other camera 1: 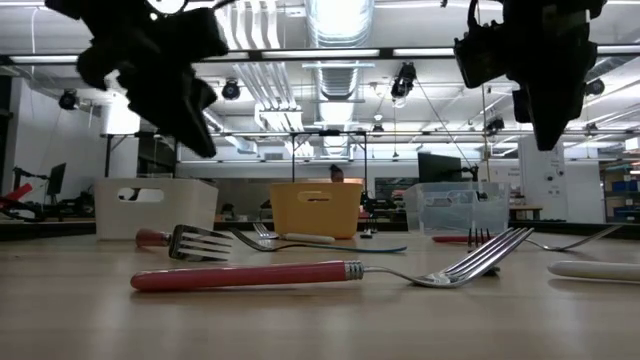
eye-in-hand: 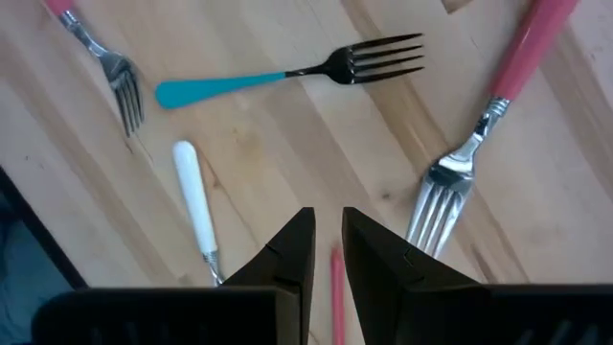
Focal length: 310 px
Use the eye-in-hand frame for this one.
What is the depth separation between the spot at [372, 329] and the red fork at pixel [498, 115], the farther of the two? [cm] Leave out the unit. 8.5
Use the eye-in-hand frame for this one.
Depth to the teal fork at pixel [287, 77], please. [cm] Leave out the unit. 19.2
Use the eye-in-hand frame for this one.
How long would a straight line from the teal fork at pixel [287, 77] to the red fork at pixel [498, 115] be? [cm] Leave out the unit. 12.0
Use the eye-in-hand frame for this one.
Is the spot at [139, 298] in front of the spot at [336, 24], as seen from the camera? Yes.
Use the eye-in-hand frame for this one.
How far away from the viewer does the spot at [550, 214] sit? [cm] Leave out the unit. 17.4
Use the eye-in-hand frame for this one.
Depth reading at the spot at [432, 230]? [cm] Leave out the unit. 19.0
